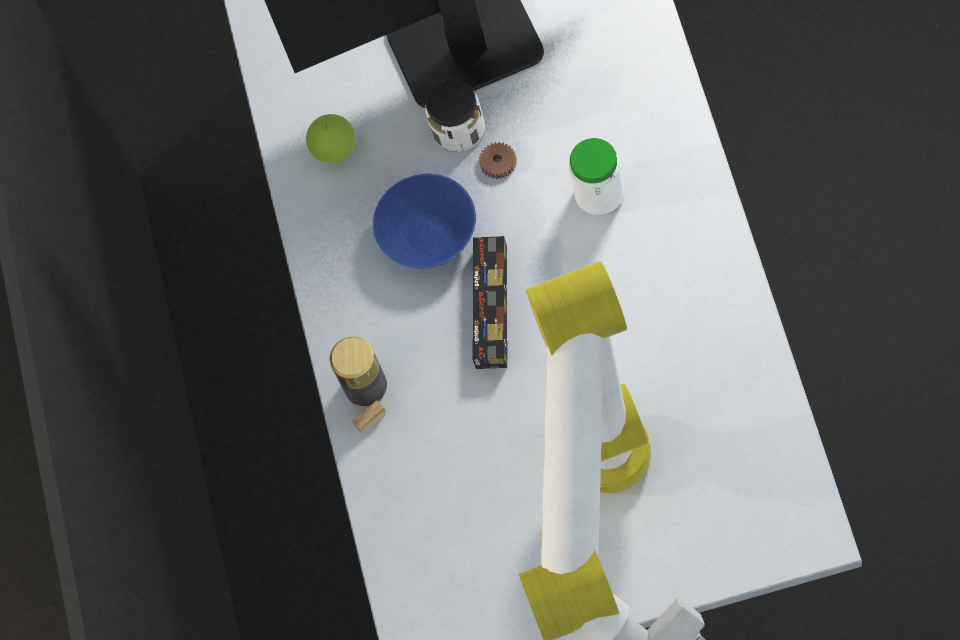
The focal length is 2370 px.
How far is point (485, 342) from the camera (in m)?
3.53
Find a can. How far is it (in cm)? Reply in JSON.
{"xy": [358, 371], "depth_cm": 344.5}
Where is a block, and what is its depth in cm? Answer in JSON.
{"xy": [369, 416], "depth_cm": 352.1}
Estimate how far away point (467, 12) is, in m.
3.64
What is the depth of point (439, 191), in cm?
365.3
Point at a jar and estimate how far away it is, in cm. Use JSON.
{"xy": [454, 115], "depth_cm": 361.7}
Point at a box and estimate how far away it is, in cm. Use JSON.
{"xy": [489, 302], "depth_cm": 355.1}
